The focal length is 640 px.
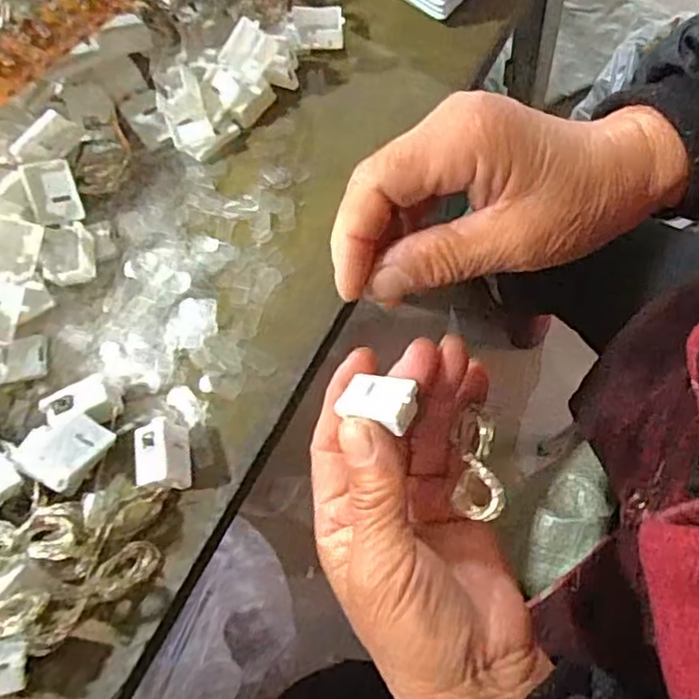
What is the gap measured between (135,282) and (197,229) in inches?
1.48

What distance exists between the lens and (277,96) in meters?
0.350

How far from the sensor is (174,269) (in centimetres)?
32.2

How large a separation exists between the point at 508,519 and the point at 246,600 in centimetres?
49.2

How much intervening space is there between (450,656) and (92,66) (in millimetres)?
313

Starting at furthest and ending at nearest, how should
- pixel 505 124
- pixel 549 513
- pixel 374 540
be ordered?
pixel 549 513 → pixel 374 540 → pixel 505 124

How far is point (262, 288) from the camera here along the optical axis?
31.5 cm

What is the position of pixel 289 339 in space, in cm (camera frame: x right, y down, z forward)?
(-2.4, -0.5, 30.5)

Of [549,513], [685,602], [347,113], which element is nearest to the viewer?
[685,602]

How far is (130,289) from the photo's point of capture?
0.323 metres

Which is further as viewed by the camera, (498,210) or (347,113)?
(347,113)

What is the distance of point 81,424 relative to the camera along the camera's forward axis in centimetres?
28.5

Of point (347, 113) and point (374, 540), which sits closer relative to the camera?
point (374, 540)

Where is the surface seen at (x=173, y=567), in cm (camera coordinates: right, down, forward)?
(-6.9, 8.9, 28.3)

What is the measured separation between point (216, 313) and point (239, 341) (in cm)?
1.7

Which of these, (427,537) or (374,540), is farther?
(427,537)

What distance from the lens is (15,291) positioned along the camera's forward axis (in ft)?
1.043

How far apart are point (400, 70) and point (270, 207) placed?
0.105 meters

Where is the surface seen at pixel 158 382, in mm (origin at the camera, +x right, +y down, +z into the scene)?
(-81, 15, 307)

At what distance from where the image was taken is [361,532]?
0.754 feet

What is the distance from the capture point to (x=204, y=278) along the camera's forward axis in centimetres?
31.9

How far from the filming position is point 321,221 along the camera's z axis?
0.320 m

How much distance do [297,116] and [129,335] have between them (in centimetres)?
13.9
